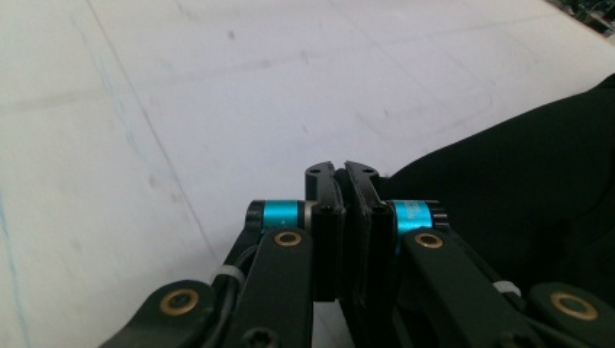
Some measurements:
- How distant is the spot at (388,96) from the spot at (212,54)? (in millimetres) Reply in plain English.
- approx 129mm
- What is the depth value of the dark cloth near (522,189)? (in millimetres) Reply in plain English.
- It's about 174mm away.
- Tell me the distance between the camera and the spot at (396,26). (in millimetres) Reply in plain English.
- The depth is 310mm.
